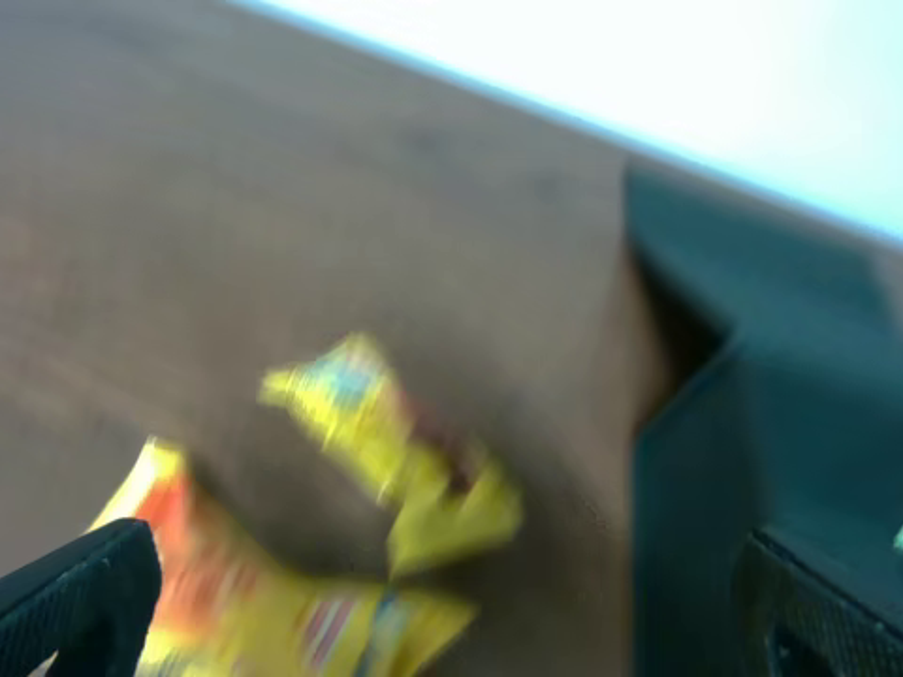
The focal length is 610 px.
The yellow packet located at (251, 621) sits 169mm from the camera.
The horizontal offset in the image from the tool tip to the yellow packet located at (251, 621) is 52mm to the left.
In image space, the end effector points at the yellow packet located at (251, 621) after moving down.
